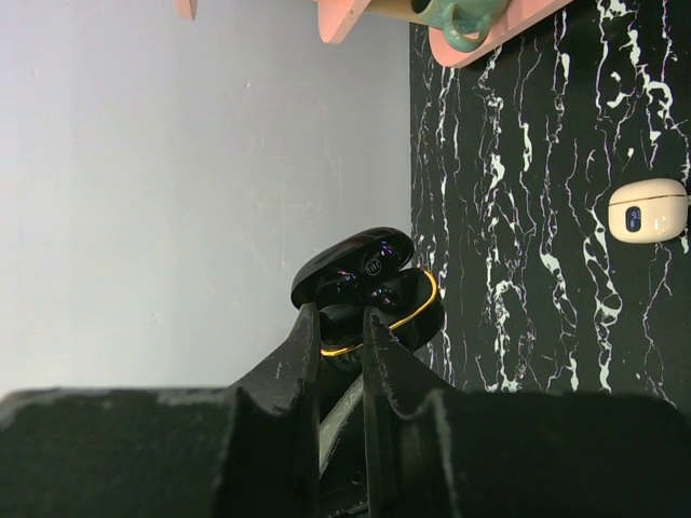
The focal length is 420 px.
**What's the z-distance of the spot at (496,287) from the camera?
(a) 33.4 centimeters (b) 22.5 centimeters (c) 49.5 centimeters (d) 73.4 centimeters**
(c) 49.5 centimeters

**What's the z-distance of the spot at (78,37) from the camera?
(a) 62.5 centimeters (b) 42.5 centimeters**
(a) 62.5 centimeters

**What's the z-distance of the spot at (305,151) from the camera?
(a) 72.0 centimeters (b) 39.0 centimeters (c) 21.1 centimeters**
(a) 72.0 centimeters

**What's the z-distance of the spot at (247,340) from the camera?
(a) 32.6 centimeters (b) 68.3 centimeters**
(b) 68.3 centimeters

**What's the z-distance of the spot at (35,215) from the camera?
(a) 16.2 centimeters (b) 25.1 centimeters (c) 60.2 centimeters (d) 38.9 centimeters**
(c) 60.2 centimeters

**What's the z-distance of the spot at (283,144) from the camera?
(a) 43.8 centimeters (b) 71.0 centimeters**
(b) 71.0 centimeters

